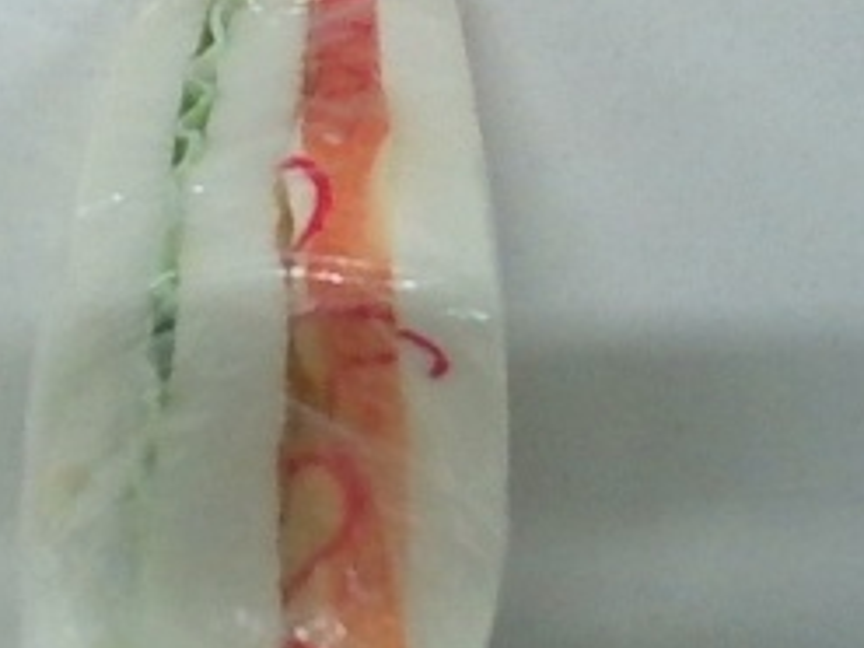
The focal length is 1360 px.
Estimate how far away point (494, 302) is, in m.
0.138
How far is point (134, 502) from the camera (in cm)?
12.6
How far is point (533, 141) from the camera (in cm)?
21.9
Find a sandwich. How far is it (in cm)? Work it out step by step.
Location: (267, 467)
Endpoints: (19, 521), (505, 521)
Size in the image = 505 - 19 = 486 px
True size ≈ 4.7 cm
Distance from the camera = focal length × true size / size in the image = 1360 × 4.7 / 486 = 13.2 cm
